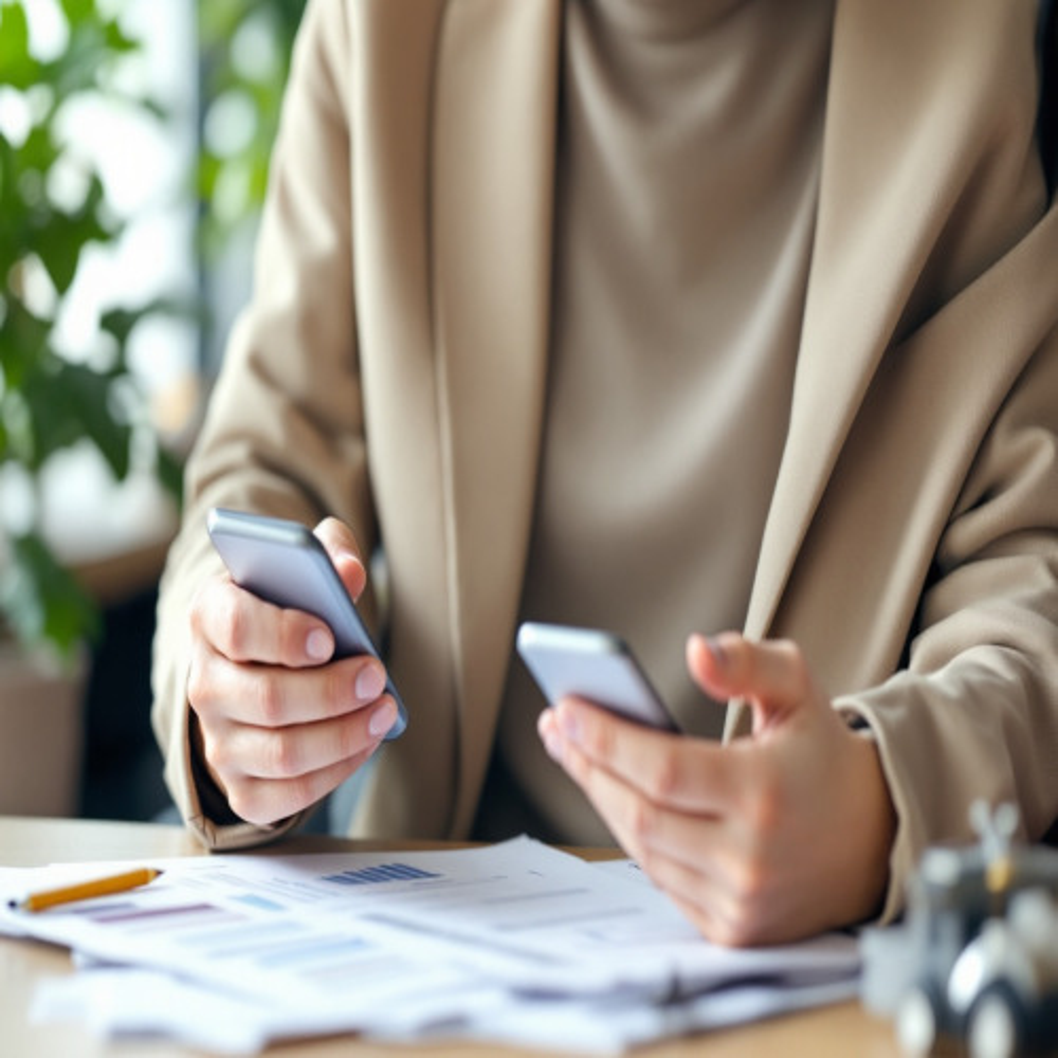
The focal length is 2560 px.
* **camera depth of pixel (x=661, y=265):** 1.51 meters
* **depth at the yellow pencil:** 1.16 meters
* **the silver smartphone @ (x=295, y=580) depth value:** 1.18 meters
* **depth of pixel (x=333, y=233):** 1.56 meters
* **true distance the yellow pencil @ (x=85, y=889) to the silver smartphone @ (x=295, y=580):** 0.17 meters
